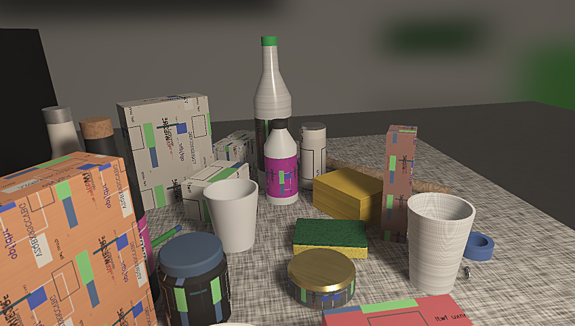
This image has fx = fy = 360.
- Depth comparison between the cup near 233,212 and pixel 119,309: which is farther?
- the cup near 233,212
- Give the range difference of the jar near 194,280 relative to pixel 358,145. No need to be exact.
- around -64 cm
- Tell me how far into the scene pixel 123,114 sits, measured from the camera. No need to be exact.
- around 62 cm
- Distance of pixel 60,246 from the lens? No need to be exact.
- around 28 cm
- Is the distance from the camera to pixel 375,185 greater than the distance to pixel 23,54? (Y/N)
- N
